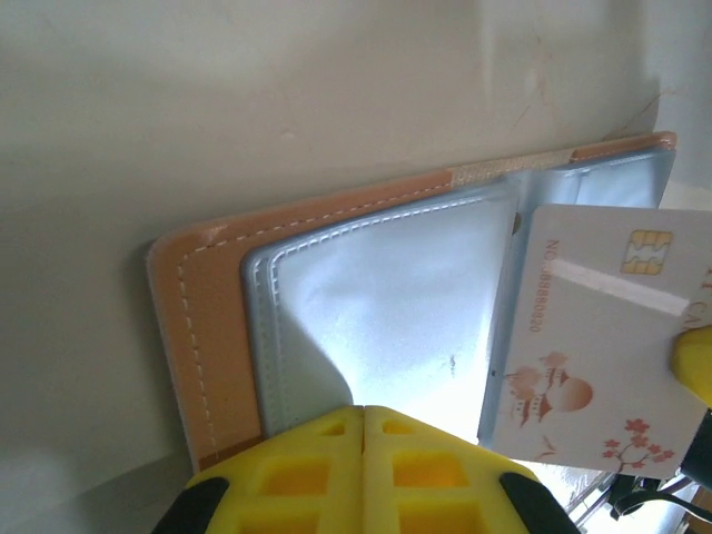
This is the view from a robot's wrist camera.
How far is the pale credit card at column 590, row 335 from where the picture was taken? Measure in cm.
~11.2 centimetres.
How far is point column 141, row 473 from where the picture was taken? Measure in cm.
~7.4 centimetres.
How far is point column 467, row 220 from where the picture was taken? Measure in cm.
~9.0 centimetres.
How far is point column 296, row 375 from where the picture was taken? Measure in cm.
~7.8 centimetres.
How far is point column 193, row 261 from where the picture was taken? Measure in cm.
~6.0 centimetres.
How far is point column 399, row 322 from where the picture was taken? Measure in cm.
~8.9 centimetres.
Distance of point column 543, row 140 from the lens? Measure in cm.
~10.6 centimetres.
